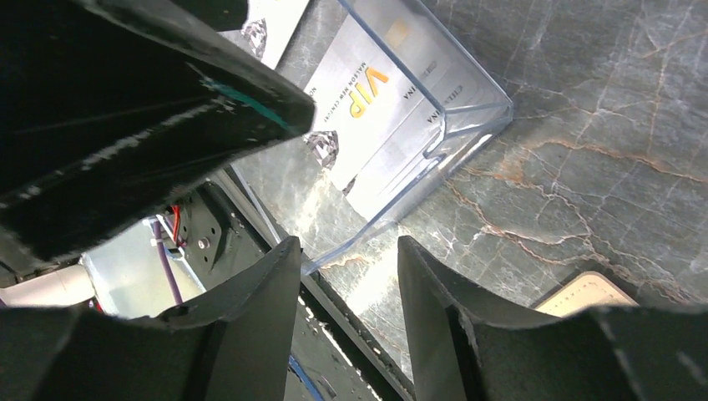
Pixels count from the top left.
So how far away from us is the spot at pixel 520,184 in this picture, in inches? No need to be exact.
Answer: Measured from the camera, the spot at pixel 520,184 is 6 inches away.
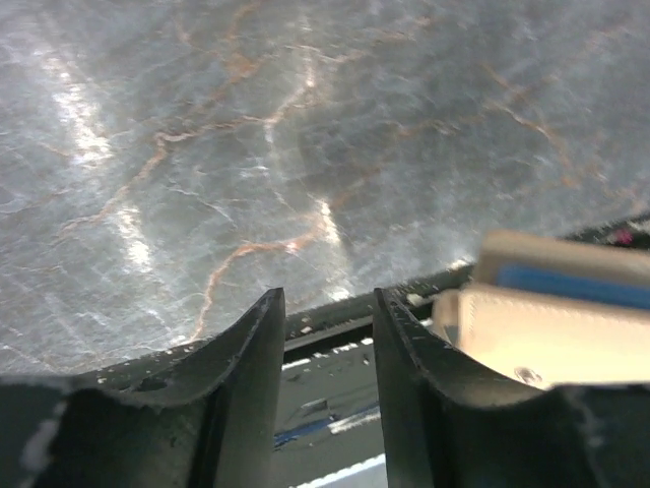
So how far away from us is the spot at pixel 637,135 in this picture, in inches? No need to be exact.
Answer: Measured from the camera, the spot at pixel 637,135 is 11 inches away.
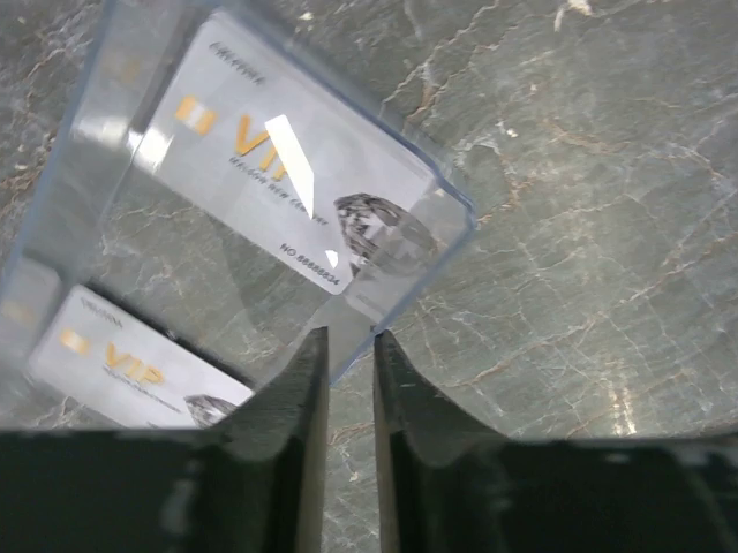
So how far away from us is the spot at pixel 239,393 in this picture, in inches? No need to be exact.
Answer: Measured from the camera, the spot at pixel 239,393 is 9 inches away.
